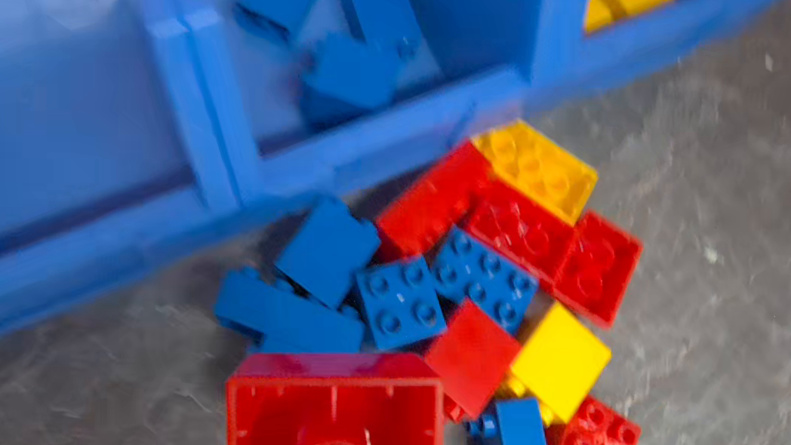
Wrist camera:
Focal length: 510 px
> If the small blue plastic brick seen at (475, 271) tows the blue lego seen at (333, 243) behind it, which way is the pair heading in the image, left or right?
right
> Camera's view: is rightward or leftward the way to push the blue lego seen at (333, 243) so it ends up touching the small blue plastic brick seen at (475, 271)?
rightward
